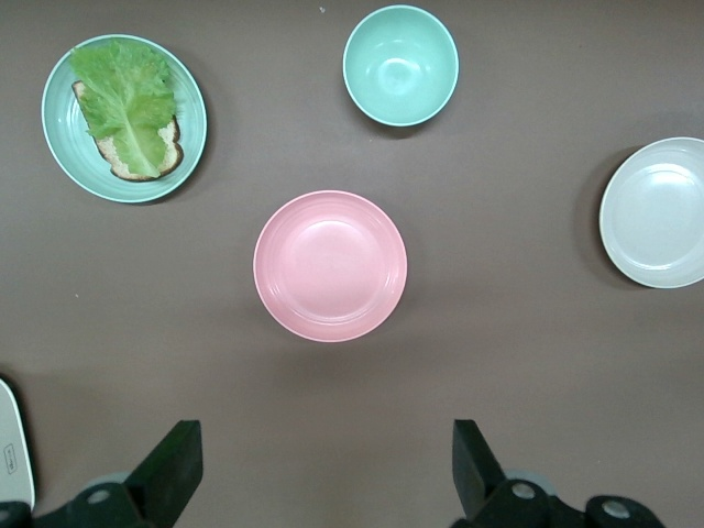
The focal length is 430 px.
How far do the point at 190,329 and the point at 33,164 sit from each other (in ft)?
0.967

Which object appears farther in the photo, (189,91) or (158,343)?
(158,343)

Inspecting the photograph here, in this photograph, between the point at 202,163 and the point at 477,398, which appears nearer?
the point at 202,163

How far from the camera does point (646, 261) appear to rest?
0.570 m

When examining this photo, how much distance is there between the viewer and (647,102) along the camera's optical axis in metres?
0.556

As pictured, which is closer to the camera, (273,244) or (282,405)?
(273,244)

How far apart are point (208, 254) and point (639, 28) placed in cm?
63.4

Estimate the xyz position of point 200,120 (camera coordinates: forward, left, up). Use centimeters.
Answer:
(53.5, 19.5, 18.7)

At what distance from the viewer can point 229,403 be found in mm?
598

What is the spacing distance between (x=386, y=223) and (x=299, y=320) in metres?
0.172

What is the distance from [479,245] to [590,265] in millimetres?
158

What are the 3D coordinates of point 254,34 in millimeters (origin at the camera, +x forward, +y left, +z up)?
(536, 128, 297)

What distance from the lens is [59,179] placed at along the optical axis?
1.819 ft

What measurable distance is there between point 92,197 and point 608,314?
0.719 m

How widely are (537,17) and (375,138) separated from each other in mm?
256

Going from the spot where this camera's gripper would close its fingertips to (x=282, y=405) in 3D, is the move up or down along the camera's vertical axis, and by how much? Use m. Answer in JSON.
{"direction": "down", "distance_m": 0.130}

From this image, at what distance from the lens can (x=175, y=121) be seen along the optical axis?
0.543 m

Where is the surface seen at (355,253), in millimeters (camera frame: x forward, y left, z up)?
(569, -1, 20)

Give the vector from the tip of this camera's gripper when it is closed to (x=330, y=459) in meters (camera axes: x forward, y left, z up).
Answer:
(0.446, 0.025, -0.211)

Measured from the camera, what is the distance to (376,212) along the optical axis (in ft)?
1.805

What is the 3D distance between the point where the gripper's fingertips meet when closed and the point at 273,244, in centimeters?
41.6

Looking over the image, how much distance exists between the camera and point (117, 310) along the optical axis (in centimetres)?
57.8

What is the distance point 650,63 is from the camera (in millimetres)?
550

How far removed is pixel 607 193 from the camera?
549 millimetres

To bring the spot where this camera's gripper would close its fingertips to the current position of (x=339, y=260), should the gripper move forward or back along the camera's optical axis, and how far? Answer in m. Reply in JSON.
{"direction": "forward", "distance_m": 0.406}
